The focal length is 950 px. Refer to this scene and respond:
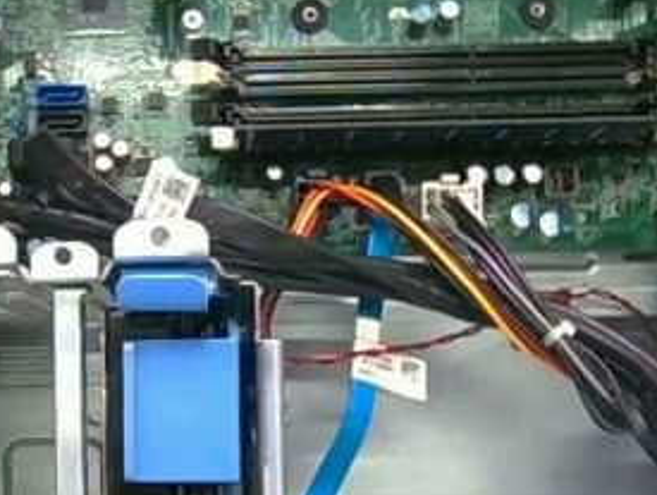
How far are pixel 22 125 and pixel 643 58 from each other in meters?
0.202

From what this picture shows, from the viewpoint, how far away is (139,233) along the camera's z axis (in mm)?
172

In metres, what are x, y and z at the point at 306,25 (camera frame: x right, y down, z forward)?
(-0.008, -0.073, 0.329)

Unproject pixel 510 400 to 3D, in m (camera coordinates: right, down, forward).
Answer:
(0.063, 0.054, 0.339)

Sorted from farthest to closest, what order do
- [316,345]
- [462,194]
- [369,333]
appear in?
1. [316,345]
2. [462,194]
3. [369,333]

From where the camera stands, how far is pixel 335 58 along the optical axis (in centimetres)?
32.5

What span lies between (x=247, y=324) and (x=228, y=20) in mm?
169

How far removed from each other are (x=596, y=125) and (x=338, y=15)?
9.0cm

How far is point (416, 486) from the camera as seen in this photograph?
0.330 m

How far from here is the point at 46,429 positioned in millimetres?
311

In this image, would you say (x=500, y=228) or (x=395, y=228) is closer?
(x=395, y=228)

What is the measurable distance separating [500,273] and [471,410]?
3.22 inches

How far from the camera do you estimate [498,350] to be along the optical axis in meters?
0.341

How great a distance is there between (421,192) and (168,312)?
149 mm

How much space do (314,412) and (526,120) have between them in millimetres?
117

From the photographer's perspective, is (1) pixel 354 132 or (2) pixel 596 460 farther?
(2) pixel 596 460

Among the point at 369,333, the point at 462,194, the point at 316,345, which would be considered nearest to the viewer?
the point at 369,333

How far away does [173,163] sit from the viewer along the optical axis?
31.4 centimetres

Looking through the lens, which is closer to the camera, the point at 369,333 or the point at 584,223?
the point at 369,333

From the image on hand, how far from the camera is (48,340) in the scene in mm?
315

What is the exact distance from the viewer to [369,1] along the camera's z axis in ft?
1.092

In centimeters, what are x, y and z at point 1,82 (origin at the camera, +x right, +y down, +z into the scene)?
(-10.8, -5.5, 31.2)

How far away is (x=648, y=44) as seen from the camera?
0.334 metres
